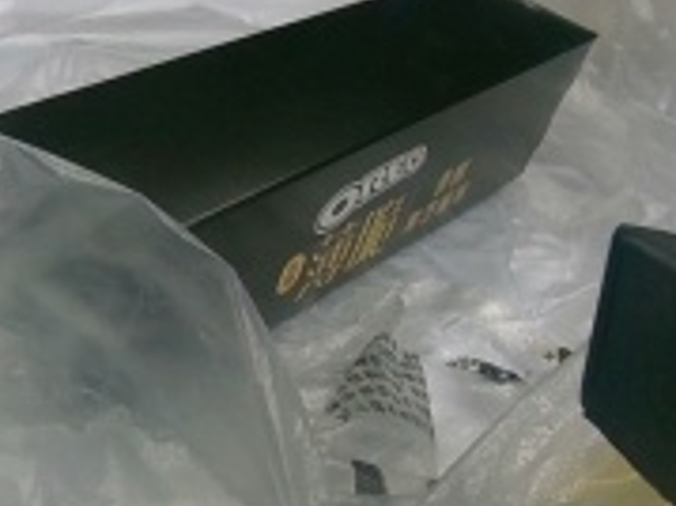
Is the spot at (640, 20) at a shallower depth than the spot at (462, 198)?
No
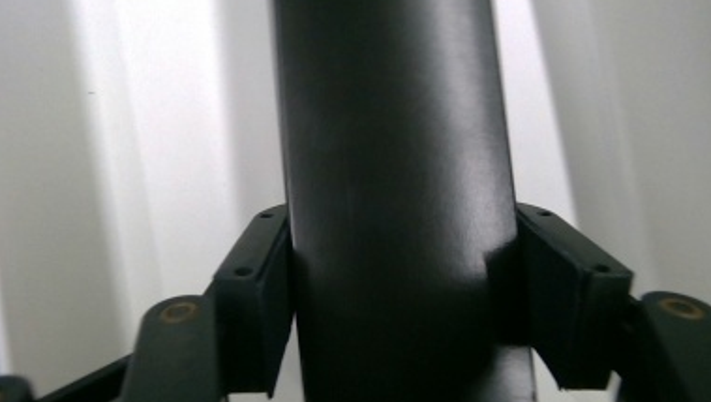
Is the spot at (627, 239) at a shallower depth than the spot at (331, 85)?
No
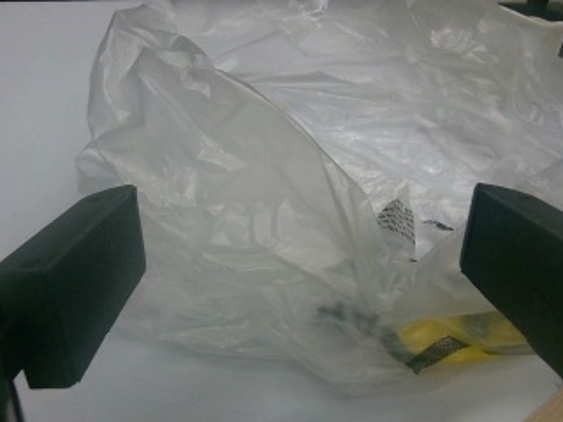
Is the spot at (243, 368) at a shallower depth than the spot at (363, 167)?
Yes
